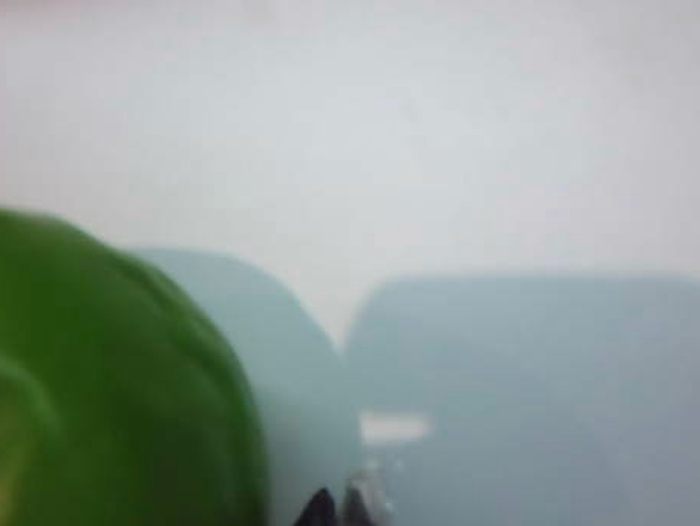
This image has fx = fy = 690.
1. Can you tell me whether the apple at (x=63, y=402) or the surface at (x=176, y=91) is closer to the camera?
The apple at (x=63, y=402)
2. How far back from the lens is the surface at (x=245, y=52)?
About 16.1 cm
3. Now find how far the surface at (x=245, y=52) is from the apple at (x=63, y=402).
About 10.5 cm
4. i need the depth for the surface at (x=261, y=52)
About 16.1 cm
